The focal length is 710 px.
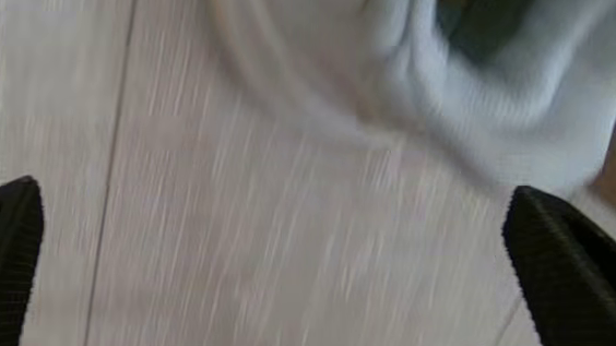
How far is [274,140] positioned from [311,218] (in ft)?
0.132

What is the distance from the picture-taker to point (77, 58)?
0.233 meters

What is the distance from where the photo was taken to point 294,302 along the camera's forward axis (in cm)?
30.9

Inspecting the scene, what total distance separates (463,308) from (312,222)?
0.098m

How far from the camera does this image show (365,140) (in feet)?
0.934

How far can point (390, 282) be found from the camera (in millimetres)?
321

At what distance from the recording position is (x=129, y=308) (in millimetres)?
282

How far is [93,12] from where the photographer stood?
0.229 m

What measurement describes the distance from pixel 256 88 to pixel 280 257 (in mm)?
75

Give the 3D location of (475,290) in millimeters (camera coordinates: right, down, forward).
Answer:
(77, 56, 341)

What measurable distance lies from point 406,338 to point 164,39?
186 mm

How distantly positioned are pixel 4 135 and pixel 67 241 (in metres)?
0.048

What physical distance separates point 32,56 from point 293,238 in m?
0.125

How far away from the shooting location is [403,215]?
30.6cm

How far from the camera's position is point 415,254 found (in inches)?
12.55

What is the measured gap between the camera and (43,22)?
22.4 centimetres

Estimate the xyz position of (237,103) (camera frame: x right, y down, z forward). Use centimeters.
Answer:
(-2.6, -2.5, 25.9)

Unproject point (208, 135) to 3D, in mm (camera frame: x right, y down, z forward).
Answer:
(-37, -13, 261)
